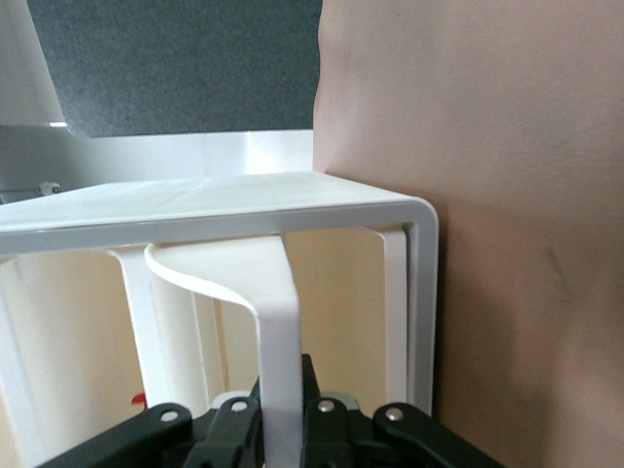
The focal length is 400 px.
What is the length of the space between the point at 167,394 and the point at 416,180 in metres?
0.188

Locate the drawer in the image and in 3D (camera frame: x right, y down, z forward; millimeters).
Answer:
(275,328), at (-11, 29, 121)

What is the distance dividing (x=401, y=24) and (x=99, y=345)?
0.288 metres

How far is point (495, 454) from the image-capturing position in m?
0.175

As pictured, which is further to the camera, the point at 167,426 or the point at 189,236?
the point at 189,236

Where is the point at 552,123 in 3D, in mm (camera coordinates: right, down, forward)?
(81, -37, 133)

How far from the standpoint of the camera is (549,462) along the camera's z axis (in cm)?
14.1

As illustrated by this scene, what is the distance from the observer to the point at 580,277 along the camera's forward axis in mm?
124

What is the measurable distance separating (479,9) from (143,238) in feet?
0.588

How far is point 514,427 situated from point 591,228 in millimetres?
91

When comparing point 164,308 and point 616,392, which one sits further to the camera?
point 164,308

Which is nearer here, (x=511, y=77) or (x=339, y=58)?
(x=511, y=77)

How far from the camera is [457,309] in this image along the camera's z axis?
0.203 meters

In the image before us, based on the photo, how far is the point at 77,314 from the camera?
243 millimetres

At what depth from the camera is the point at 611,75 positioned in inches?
4.33

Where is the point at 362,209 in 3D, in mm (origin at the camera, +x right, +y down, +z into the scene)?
(25, -12, 199)

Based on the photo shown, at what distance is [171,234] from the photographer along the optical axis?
186 millimetres

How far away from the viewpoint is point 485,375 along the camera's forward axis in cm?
18.0
